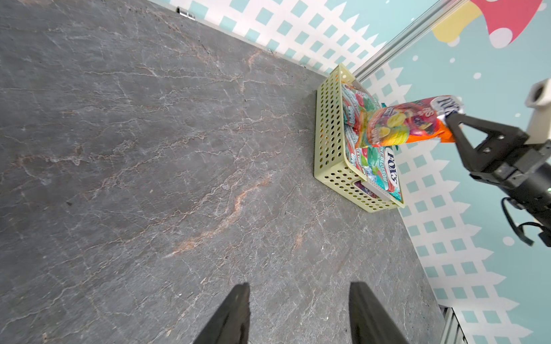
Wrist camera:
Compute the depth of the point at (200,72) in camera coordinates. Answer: It's about 35.2 cm away.
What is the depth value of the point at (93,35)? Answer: Maybe 27.2 cm.
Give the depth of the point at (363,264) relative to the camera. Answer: That's 42.7 cm.
